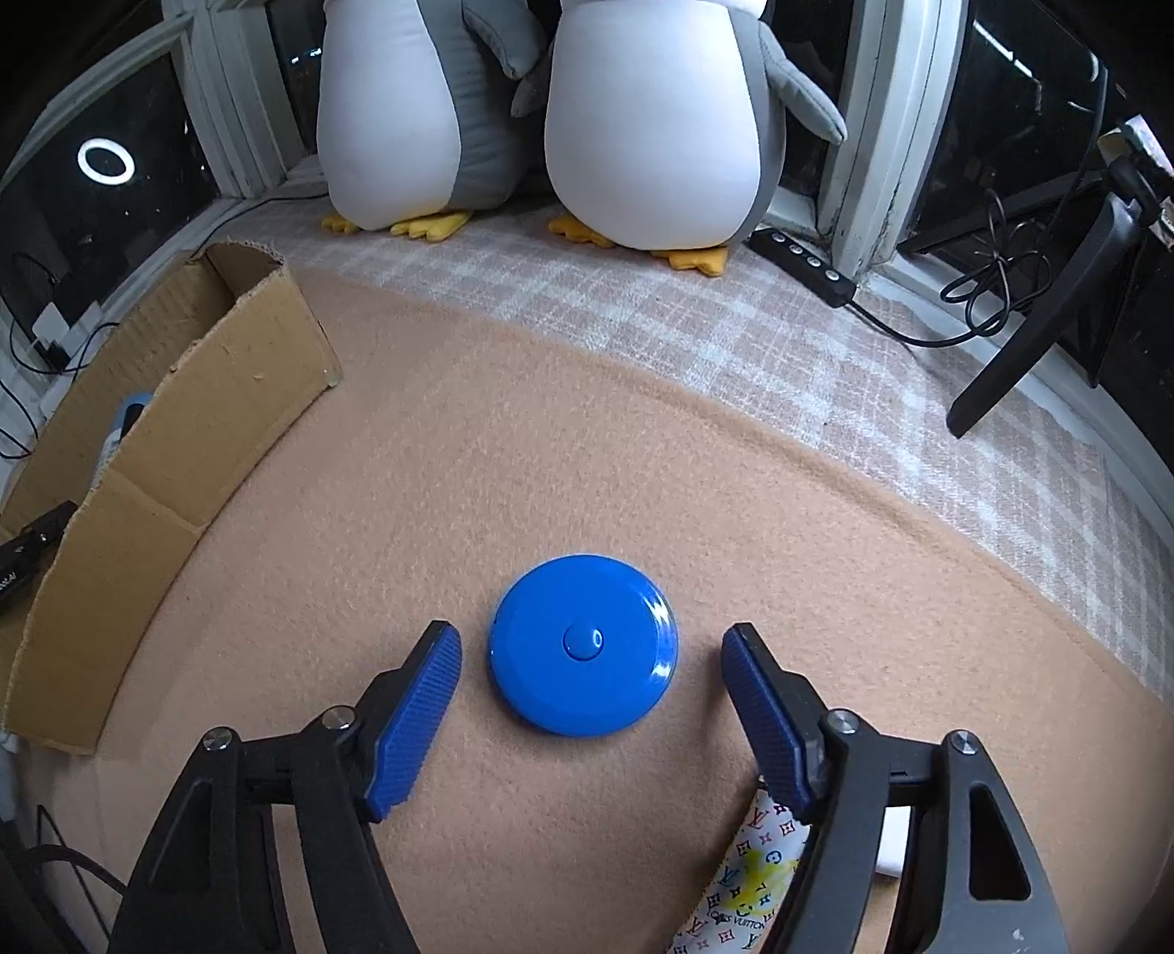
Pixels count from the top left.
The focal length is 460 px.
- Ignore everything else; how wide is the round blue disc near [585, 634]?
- 0.049m
